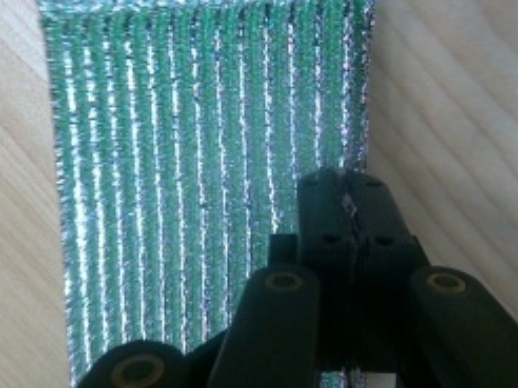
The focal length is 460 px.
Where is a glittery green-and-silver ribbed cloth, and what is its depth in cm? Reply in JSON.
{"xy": [207, 64], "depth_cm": 10.9}
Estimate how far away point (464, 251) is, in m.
0.128
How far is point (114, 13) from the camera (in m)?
0.109
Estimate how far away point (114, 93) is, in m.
0.115
